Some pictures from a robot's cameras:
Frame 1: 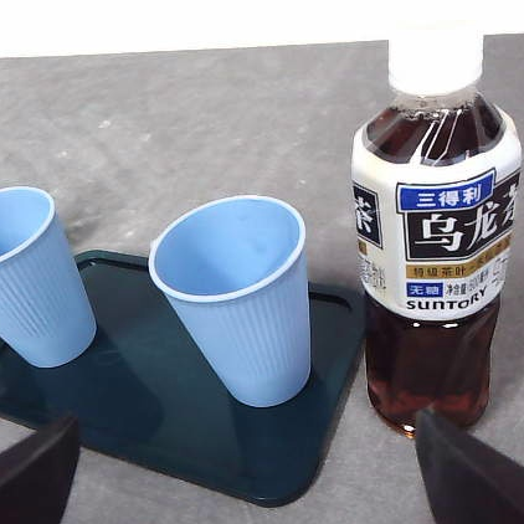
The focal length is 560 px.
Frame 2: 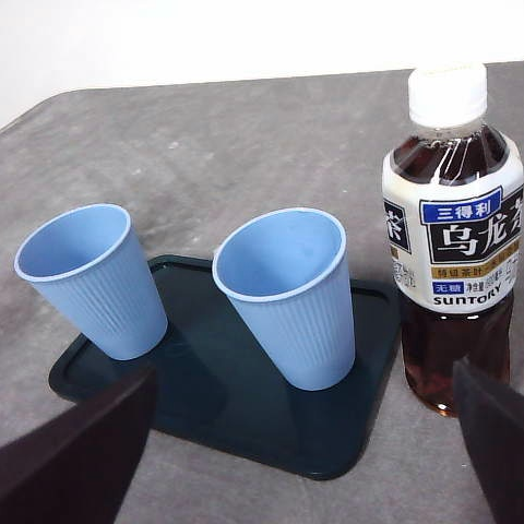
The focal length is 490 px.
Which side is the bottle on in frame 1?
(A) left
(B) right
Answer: (B)
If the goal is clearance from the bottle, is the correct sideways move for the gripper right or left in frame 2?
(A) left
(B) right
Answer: (A)
